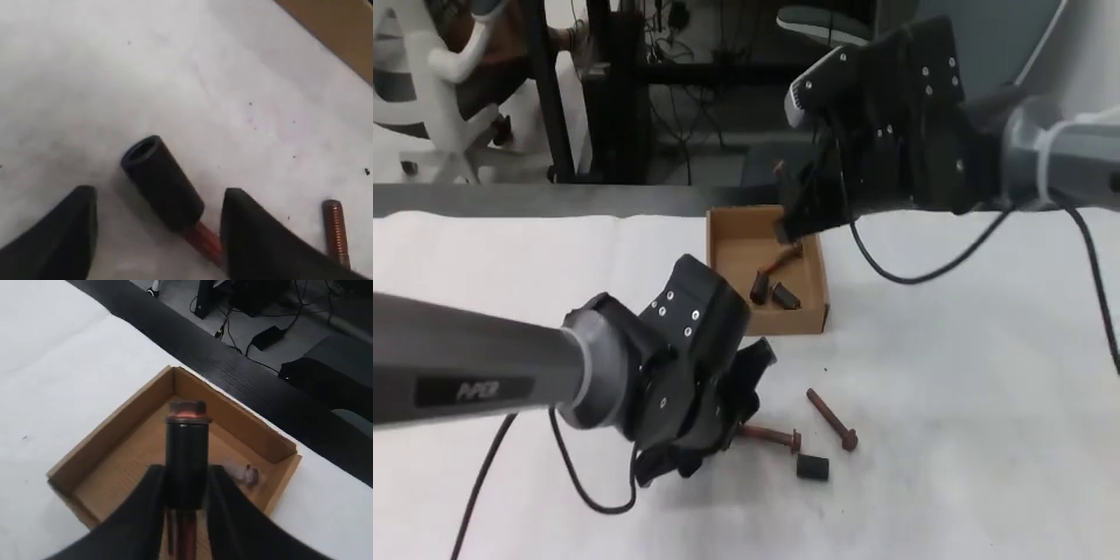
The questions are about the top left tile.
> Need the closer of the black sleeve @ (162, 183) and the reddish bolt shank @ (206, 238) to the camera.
the black sleeve
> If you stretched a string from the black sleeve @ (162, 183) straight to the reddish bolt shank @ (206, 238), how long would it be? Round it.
approx. 0.04 meters
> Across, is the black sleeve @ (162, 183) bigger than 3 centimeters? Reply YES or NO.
NO
